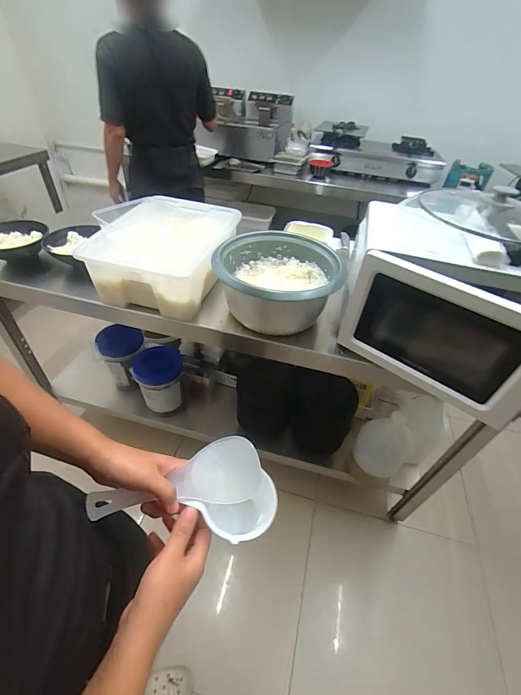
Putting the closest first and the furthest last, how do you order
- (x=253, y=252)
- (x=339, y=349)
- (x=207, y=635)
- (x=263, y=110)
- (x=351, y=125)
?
1. (x=339, y=349)
2. (x=253, y=252)
3. (x=207, y=635)
4. (x=351, y=125)
5. (x=263, y=110)

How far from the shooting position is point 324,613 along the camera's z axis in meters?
1.02

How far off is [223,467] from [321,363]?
43.6cm

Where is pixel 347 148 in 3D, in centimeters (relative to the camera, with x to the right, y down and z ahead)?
(42.7, -97.5, 158.9)

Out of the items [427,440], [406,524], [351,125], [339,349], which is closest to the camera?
[339,349]

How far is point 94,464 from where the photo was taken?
1.122ft

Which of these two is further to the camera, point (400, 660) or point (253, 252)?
point (400, 660)

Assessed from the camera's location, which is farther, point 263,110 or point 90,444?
point 263,110

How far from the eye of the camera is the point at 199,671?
0.87 m

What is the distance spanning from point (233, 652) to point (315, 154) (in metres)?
1.96

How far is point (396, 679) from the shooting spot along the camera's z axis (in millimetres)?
919

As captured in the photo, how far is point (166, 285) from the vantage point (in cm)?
68.9

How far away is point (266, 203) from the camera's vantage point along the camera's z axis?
6.445 feet

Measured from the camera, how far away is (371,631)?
1.00 meters

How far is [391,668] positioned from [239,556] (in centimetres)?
52.6

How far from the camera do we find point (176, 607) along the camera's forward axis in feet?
0.97

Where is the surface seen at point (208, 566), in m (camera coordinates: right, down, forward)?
(-0.168, 0.709, 1.047)

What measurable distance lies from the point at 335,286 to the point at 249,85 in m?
1.86

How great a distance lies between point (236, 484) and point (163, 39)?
5.227ft

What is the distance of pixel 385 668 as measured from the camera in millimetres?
936

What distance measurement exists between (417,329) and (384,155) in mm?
1310

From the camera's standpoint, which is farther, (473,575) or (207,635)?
(473,575)

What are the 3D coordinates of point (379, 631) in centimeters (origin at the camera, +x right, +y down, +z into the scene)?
(36.8, 87.9, 100.4)
